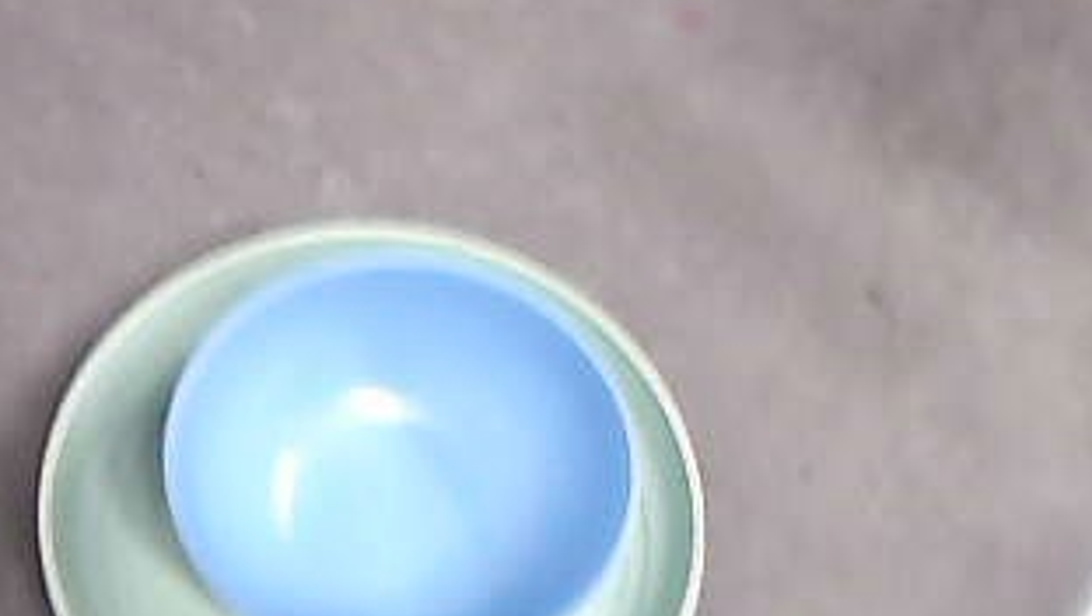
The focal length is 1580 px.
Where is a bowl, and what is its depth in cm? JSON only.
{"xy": [397, 446], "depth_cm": 51.7}
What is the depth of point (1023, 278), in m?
0.604
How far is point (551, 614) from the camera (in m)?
0.474
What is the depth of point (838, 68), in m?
0.617
